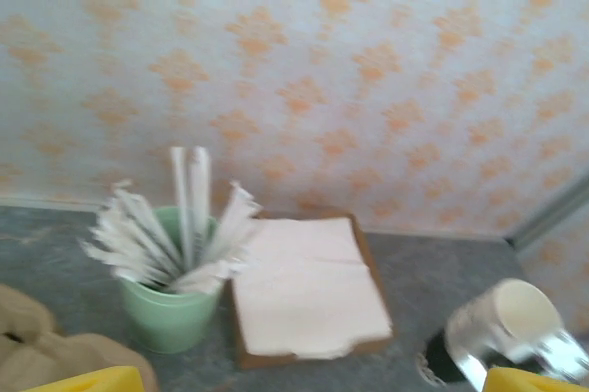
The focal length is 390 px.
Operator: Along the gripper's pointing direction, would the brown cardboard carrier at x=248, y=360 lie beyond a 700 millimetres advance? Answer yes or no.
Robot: no
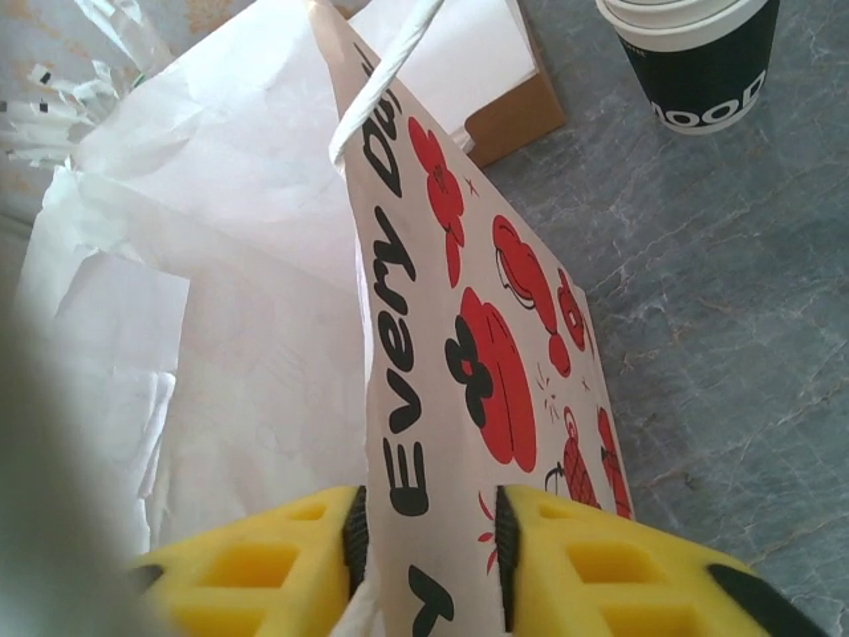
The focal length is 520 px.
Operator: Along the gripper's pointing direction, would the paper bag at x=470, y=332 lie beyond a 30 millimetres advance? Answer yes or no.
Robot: yes
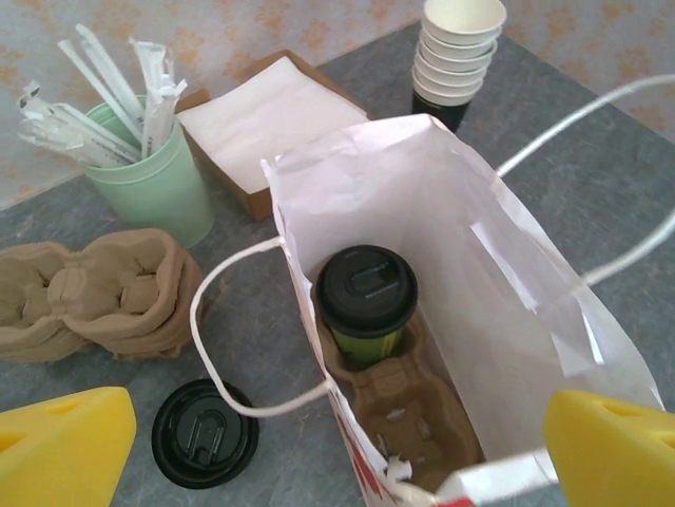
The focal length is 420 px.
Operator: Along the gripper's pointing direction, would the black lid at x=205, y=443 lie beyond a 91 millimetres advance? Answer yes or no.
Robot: yes
